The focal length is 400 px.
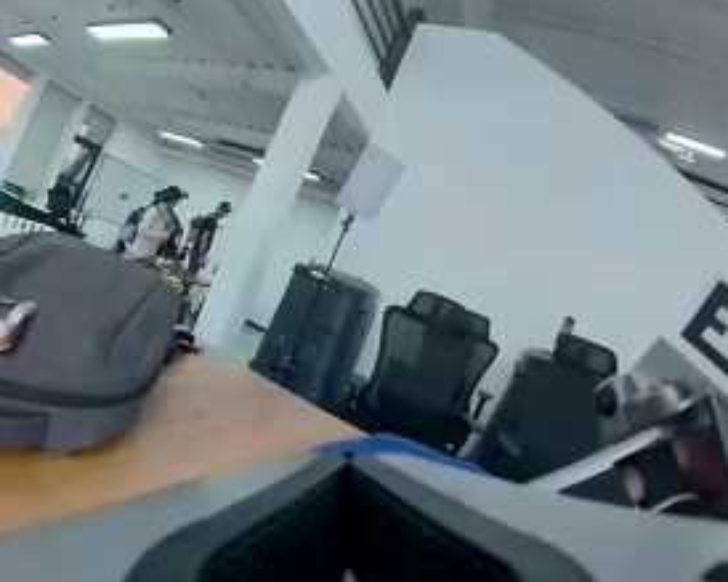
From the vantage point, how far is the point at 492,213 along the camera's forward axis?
307.3cm

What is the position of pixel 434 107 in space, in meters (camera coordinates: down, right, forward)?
(-1.628, 0.642, 3.329)

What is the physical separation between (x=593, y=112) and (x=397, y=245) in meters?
2.050

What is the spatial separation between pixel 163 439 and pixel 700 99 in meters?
7.099

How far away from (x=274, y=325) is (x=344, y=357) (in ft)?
1.677

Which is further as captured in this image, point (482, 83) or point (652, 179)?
point (482, 83)

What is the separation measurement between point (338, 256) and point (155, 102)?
11.504 feet

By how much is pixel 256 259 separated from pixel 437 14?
447.1 centimetres

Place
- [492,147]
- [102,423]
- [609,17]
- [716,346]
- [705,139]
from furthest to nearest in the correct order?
[705,139], [609,17], [492,147], [102,423], [716,346]

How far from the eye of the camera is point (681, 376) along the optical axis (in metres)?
0.158

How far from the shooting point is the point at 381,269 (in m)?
3.189

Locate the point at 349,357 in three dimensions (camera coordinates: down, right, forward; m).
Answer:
(0.459, -0.099, 2.744)

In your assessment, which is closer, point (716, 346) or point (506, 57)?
point (716, 346)

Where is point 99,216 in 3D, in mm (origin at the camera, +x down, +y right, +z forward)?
(-898, -3351, 4436)

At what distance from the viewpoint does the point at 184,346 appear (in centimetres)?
78.6

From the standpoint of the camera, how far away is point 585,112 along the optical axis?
2.978 metres

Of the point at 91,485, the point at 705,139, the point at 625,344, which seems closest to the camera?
the point at 91,485

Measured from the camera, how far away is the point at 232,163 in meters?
4.752

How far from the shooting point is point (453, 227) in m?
3.131

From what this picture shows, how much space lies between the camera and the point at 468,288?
3.032 meters

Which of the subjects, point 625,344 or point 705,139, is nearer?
point 625,344

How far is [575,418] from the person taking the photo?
1.917 metres

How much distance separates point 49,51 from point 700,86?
352.97 inches
